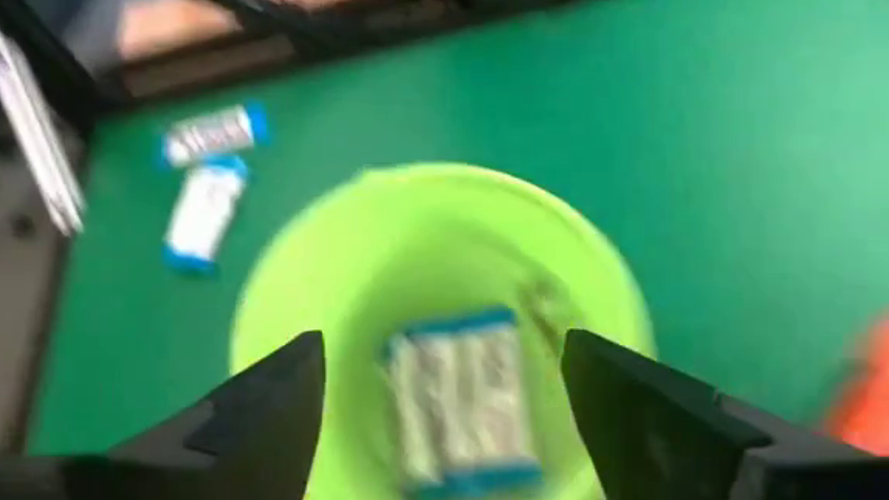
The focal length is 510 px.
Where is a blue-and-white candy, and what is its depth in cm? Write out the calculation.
Position in the image: (462, 403)
Edge pixels: (446, 321), (476, 498)
Span in the image = √((476 − 446)² + (498 − 321)²) = 180 px
Real span ≈ 9.0 cm
Depth = focal length × real span ÷ span in the image = 510 × 9.0 ÷ 180 = 25.5 cm
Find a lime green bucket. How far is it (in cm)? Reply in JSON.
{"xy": [435, 250], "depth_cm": 25.4}
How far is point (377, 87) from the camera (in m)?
0.42
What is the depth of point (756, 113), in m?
0.34
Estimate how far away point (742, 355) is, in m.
0.27
